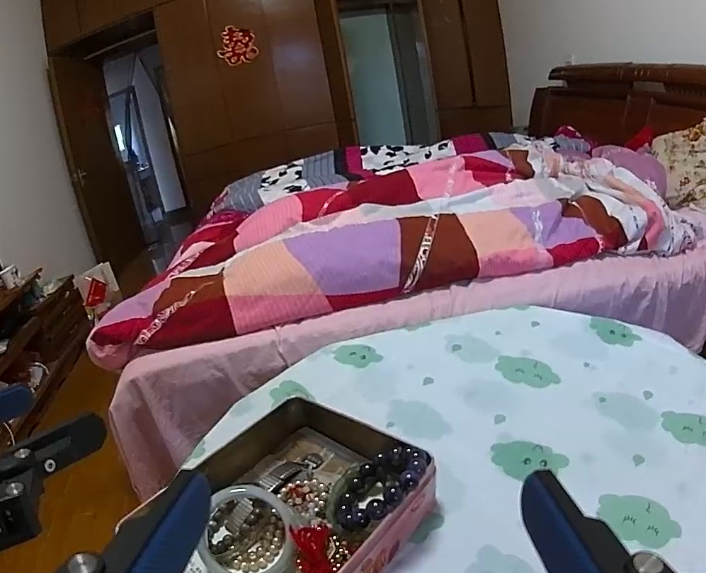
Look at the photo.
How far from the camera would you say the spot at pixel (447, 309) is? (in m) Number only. 0.91
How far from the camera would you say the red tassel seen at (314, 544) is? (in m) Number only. 0.25
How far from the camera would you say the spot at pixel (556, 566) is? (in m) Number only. 0.07
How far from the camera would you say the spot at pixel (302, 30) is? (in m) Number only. 2.86
